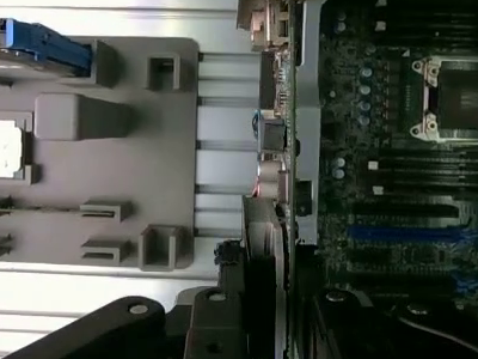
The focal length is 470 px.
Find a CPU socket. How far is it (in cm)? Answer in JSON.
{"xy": [470, 93], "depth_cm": 40.0}
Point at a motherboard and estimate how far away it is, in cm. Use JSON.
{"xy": [472, 147], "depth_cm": 40.1}
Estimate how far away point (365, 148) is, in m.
0.404
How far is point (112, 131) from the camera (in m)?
0.383
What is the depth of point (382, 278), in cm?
40.4
